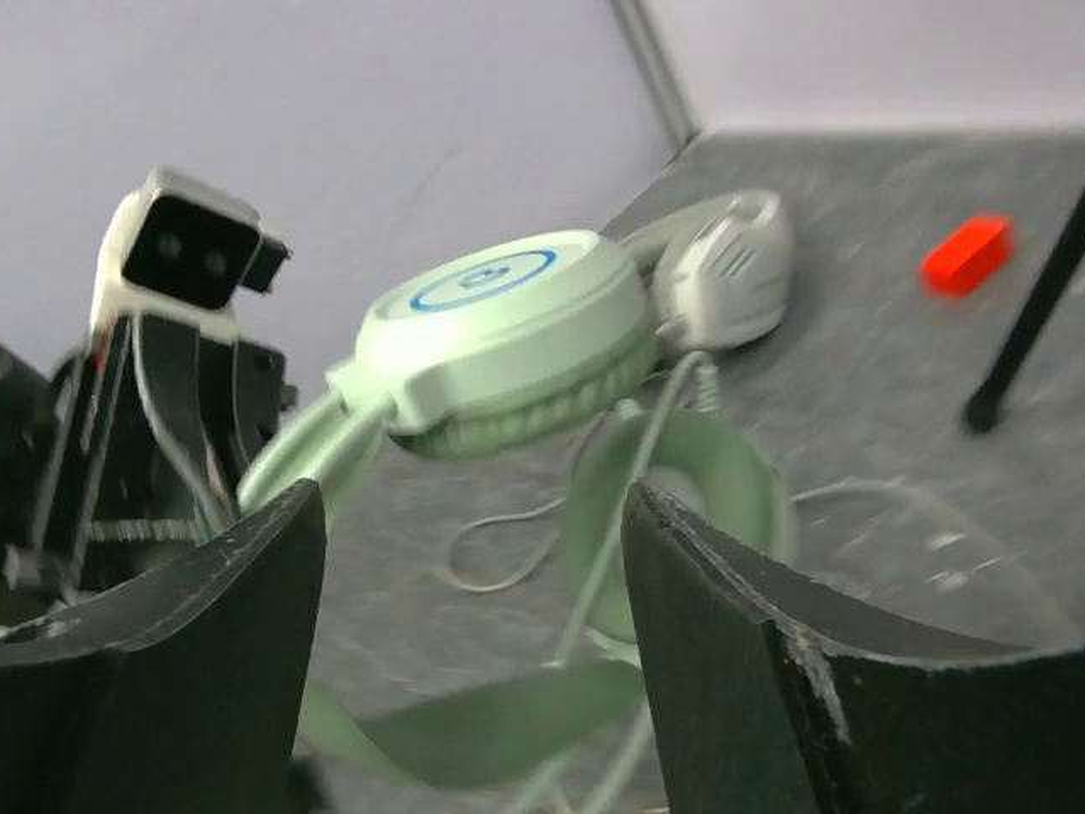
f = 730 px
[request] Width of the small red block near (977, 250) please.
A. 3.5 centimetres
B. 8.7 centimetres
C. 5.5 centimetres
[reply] A
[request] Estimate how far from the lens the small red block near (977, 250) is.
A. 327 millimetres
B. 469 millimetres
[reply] B
